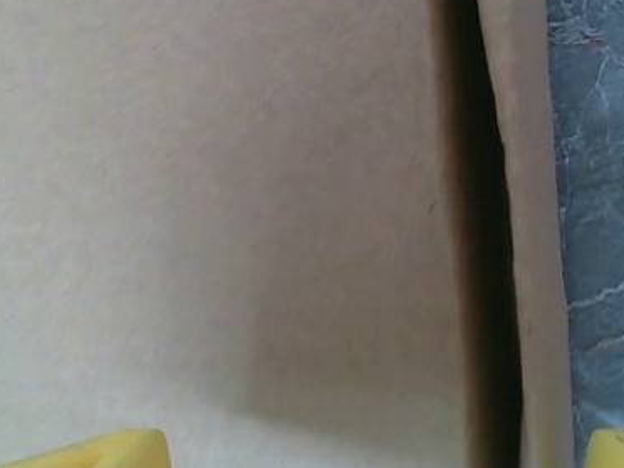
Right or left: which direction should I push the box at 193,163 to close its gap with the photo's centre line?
right

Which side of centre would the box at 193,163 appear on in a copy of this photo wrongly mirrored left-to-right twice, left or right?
left

